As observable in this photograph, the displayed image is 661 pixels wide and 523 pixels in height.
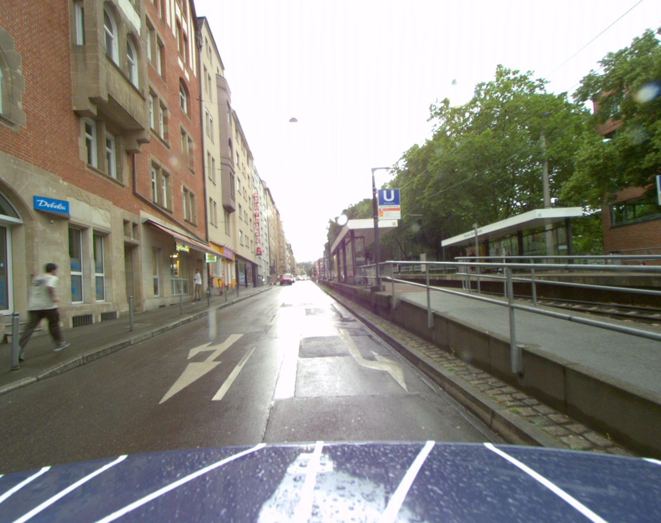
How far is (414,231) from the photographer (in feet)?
135

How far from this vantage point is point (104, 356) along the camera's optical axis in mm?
6375

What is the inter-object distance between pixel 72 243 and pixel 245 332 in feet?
19.7

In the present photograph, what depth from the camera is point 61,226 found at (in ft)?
29.3

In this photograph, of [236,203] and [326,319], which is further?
[236,203]

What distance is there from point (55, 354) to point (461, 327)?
7.44 meters

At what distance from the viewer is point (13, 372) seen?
492 centimetres

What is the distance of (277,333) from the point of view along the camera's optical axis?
9321 millimetres

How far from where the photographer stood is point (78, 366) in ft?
18.5

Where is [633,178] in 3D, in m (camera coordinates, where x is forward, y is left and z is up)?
(15.79, -13.91, 3.78)

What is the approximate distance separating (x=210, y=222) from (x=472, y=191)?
73.2 ft

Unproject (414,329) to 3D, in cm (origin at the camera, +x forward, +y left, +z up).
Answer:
(680, -173, -143)

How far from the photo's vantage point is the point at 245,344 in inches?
311

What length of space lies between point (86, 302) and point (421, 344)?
32.7ft

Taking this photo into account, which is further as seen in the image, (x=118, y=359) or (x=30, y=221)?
(x=30, y=221)

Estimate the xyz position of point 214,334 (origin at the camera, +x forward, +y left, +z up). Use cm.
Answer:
(933, 339, -213)

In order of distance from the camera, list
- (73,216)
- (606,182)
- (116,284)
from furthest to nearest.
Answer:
(606,182) > (116,284) > (73,216)

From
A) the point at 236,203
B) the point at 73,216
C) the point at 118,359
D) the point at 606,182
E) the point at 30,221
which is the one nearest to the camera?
the point at 118,359

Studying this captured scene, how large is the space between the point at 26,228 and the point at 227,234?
810 inches

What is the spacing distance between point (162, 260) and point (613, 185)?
901 inches

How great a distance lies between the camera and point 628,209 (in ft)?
111

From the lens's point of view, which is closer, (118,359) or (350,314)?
(118,359)

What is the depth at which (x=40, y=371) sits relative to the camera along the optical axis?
5.35 metres
